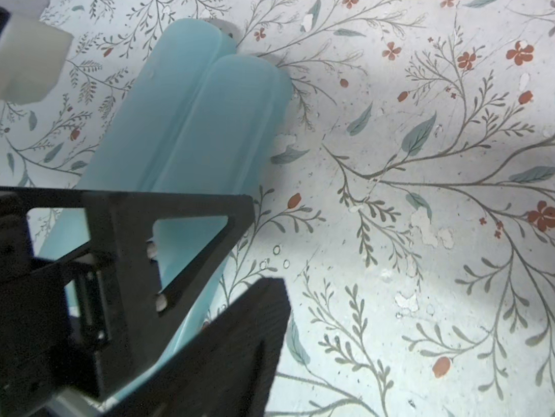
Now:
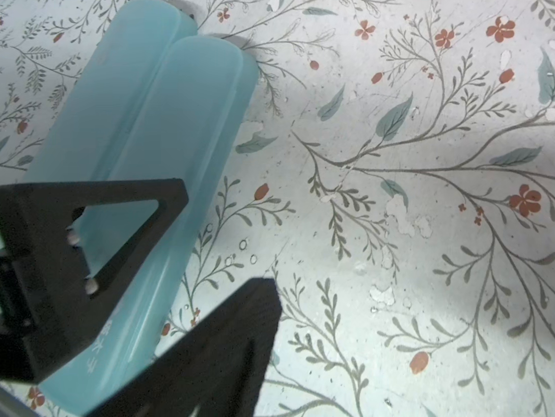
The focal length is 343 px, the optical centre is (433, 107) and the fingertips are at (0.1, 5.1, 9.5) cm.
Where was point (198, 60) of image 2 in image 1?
[237, 78]
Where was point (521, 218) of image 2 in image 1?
[538, 233]
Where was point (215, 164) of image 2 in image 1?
[252, 174]
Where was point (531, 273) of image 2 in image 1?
[548, 285]
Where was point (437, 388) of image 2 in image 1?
[458, 392]
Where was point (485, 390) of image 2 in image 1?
[504, 396]
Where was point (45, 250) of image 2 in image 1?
[126, 262]
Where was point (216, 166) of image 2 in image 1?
[253, 176]
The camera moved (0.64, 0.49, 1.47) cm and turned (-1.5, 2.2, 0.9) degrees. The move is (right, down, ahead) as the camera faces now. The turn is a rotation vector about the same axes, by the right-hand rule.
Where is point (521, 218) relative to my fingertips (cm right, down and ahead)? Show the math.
In image 1: (538, 233)
Lens distortion: small
Corrected for the turn = (538, 233) rotated by (1.5, -2.2, -0.9) degrees = (525, 220)
Disparity in x = 525 − 521 = 4 px, too small to triangulate
Depth by eye ≈ 18.0 cm
Right of the camera ≈ 4.6 cm
Down from the camera ≈ 5.5 cm
Offset = (right, down, depth) − fingertips = (4.6, 5.5, 18.0) − (0.1, 5.1, 9.5) = (4.5, 0.4, 8.5) cm
Is that point where the fingertips would close? no
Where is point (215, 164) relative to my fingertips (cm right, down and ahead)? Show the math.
In image 1: (252, 174)
Lens distortion: small
Corrected for the turn = (252, 174) rotated by (1.5, -2.2, -0.9) degrees = (237, 169)
Disparity in x = 237 − 215 = 22 px
Pixels from centre = 237 − 433 = -196 px
Depth = (focal length × move right − pixels from centre × move ahead) / disparity = (343 × 0.64 − (-196) × 1.47) / 22 = (219.52 − (-288.12)) / 22 = 507.64 / 22 = 23.1 cm
Right of the camera ≈ -14.7 cm
Down from the camera ≈ 3.6 cm
Offset = (right, down, depth) − fingertips = (-14.7, 3.6, 23.1) − (0.1, 5.1, 9.5) = (-14.8, -1.5, 13.6) cm
Is that point where the fingertips would close? no
